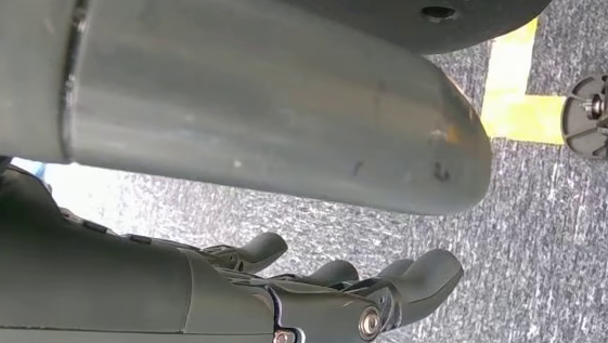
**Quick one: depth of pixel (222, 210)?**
1.423 m

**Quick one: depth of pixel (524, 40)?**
0.774 m

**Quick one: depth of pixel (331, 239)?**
1.059 m

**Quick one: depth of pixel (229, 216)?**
1.396 m

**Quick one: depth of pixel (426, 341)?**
0.883 m

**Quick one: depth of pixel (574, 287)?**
0.678 m

